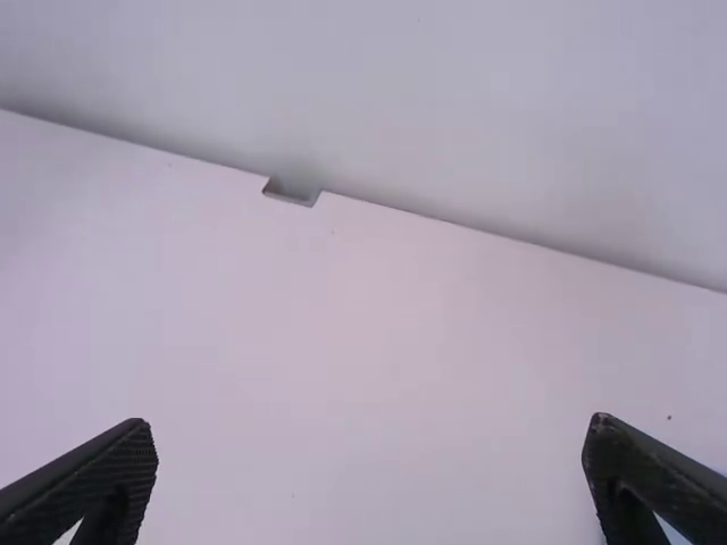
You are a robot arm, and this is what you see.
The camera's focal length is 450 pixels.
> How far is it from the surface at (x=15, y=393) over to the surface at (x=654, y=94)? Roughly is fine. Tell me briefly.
About 58 centimeters, straight-line.
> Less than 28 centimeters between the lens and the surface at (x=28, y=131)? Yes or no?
No
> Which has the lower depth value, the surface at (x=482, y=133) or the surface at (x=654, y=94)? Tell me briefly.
The surface at (x=654, y=94) is closer to the camera.
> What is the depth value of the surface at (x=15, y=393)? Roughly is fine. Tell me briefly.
It's roughly 36 centimeters from the lens.
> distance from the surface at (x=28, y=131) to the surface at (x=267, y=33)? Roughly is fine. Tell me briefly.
approx 37 centimeters
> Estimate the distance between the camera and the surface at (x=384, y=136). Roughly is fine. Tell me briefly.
Roughly 47 centimeters from the viewpoint.
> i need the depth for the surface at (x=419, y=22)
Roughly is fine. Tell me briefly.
It's roughly 38 centimeters from the lens.
